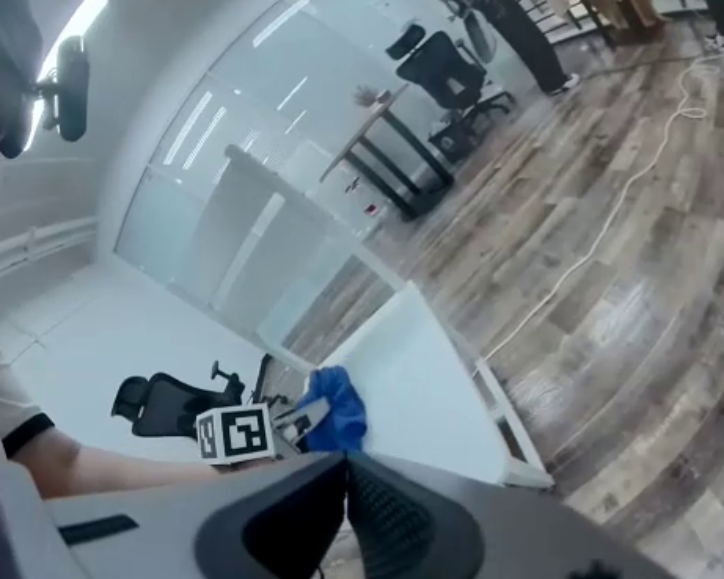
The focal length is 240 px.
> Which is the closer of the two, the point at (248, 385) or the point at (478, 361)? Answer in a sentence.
Of the point at (248, 385) and the point at (478, 361), the lower depth value goes to the point at (478, 361).
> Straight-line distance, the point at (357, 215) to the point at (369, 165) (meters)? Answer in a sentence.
Going straight from the point at (357, 215) to the point at (369, 165) covers 0.52 m.
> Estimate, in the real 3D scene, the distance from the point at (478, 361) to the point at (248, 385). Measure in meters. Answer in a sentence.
distance from the point at (478, 361) to the point at (248, 385) is roughly 2.51 m
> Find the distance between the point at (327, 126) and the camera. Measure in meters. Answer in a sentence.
The camera sees the point at (327, 126) at a depth of 2.17 m.
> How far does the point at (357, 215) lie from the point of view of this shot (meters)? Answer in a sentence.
The point at (357, 215) lies at roughly 2.54 m from the camera.
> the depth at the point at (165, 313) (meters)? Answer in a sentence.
The distance from the camera to the point at (165, 313) is 2.14 m.
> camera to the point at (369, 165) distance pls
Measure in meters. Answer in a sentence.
The point at (369, 165) sits 2.32 m from the camera.
